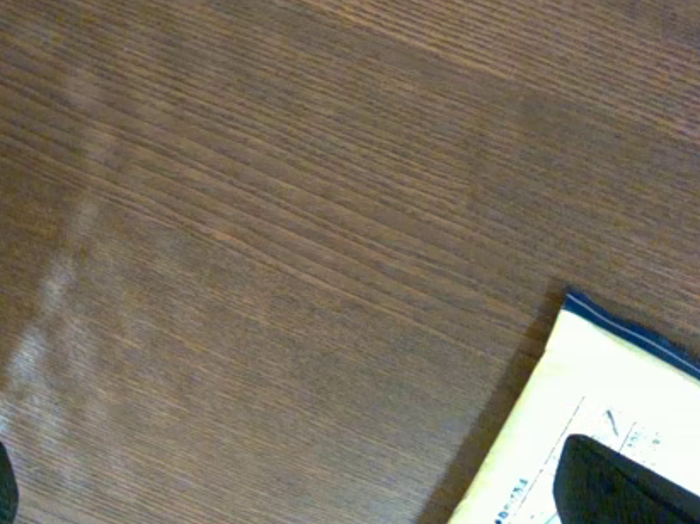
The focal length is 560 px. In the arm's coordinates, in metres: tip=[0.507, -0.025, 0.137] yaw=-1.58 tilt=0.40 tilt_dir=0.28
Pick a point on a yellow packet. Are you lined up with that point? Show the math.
Yellow packet: at (663, 444)
Going straight down, the gripper lands at: (325, 329)
Gap right in the image: about 0.124 m
Gap up in the image: about -0.034 m
Image right, in the arm's axes = (cos(yaw), sin(yaw)) = (cos(-1.58), sin(-1.58)) = (-0.009, -1.000)
Image up, in the arm's axes = (-sin(yaw), cos(yaw)) = (1.000, -0.009)
Move = gap right * image right + gap up * image up = 0.124 * (-0.009, -1.000) + (-0.034) * (1.000, -0.009) = (-0.035, -0.124) m
New position = tip + move = (0.507, -0.025) + (-0.035, -0.124) = (0.472, -0.149) m
Distance to move = sqrt((-0.035)^2 + (-0.124)^2) = 0.129 m
Lined up (within 0.02 m)? 0.129 >= 0.02, so no
